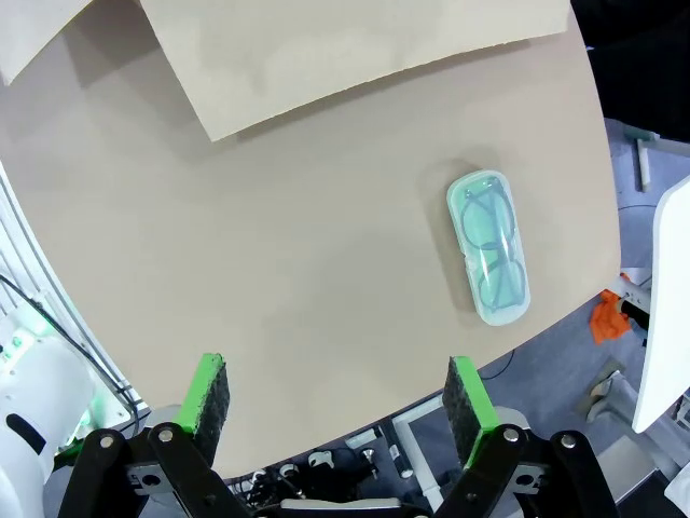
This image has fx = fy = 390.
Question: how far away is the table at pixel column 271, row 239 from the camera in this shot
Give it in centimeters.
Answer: 33.6 centimeters

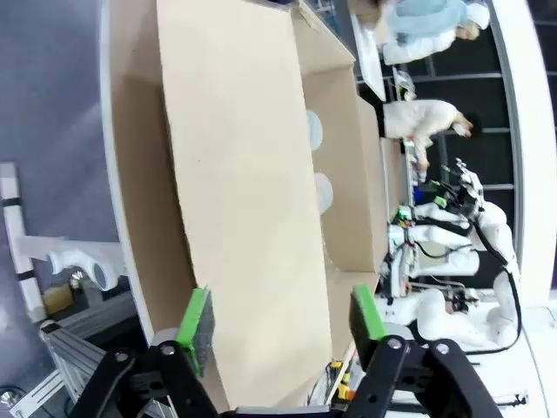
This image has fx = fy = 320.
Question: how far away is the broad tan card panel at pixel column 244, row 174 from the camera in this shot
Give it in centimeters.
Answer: 21.5 centimeters

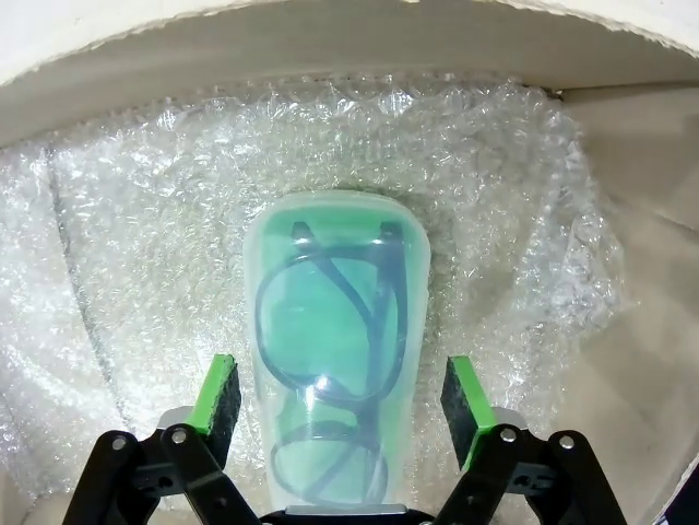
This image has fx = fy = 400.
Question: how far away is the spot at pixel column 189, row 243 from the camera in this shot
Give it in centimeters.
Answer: 14.8 centimeters

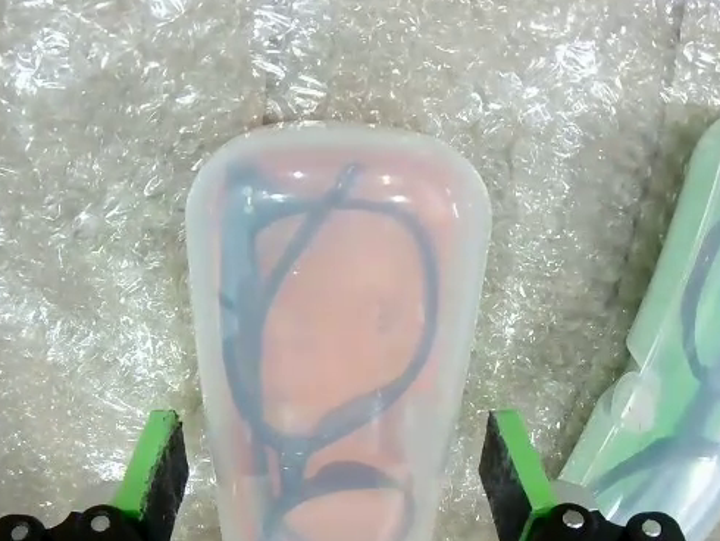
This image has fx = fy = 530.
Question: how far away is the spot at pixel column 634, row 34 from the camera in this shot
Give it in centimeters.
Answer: 10.8 centimeters

